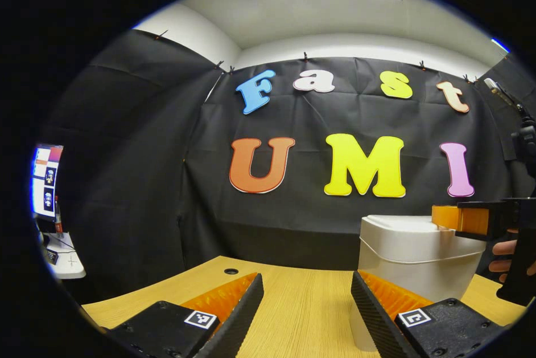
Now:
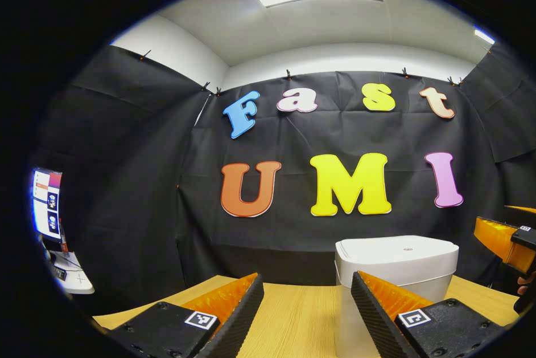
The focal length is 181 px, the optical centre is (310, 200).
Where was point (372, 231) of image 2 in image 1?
[386, 214]
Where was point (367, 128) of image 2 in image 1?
[385, 113]
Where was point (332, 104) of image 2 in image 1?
[350, 87]
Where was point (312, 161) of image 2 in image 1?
[327, 139]
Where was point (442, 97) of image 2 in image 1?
[458, 92]
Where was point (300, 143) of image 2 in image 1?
[316, 121]
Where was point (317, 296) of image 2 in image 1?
[327, 281]
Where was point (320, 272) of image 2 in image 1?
[331, 254]
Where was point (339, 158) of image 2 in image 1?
[356, 138]
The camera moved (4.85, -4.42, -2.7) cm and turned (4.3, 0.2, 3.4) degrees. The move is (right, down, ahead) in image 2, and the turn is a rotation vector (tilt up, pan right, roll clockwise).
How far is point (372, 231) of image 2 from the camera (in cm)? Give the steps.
Match in image 1: (386, 214)
Lens distortion: too large to triangulate
Estimated depth ≈ 69.0 cm
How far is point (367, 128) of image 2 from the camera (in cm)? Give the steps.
Match in image 1: (385, 113)
Lens distortion: too large to triangulate
Estimated depth ≈ 76.5 cm
